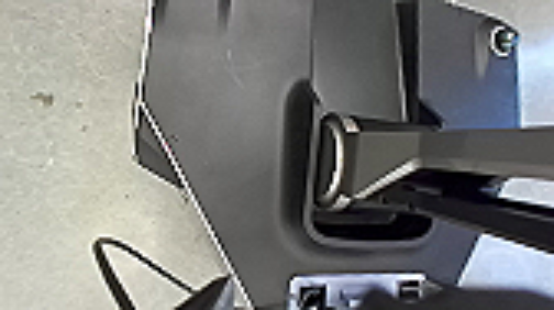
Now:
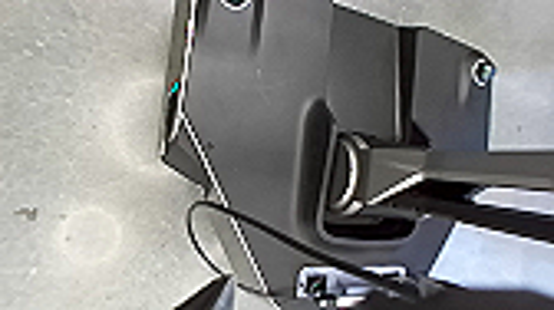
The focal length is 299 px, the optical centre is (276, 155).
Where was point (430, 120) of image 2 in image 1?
[442, 99]
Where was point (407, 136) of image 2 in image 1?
[414, 117]
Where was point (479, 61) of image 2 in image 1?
[497, 28]
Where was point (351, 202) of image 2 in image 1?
[337, 197]
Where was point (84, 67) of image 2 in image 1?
[71, 76]
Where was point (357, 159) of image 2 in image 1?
[344, 146]
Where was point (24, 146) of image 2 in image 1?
[15, 159]
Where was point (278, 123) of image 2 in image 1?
[254, 109]
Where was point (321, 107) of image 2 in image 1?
[303, 87]
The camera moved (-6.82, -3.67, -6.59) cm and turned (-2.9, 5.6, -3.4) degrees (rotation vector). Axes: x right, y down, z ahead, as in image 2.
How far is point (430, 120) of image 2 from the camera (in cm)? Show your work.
Same point in image 1: (442, 99)
Lens distortion: small
Corrected for the turn = (442, 99) rotated by (2.9, -5.6, 3.4) degrees = (410, 95)
Parallax in y = 95 − 120 = -25 px
Pixels from centre = 95 − 155 = -60 px
Depth = (focal length × move down − pixels from centre × move ahead) ÷ parallax = (299 × (-3.67) − (-60) × (-6.59)) ÷ (-25) = (-1097.33 − 395.4) ÷ (-25) = -1492.73 ÷ (-25) = 59.7 cm
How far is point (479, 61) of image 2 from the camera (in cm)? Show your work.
Same point in image 1: (497, 28)
Lens distortion: small
Corrected for the turn = (497, 28) rotated by (2.9, -5.6, 3.4) degrees = (466, 31)
Parallax in y = 31 − 61 = -30 px
Pixels from centre = 31 − 155 = -124 px
Depth = (focal length × move down − pixels from centre × move ahead) ÷ parallax = (299 × (-3.67) − (-124) × (-6.59)) ÷ (-30) = (-1097.33 − 817.16) ÷ (-30) = -1914.49 ÷ (-30) = 63.8 cm
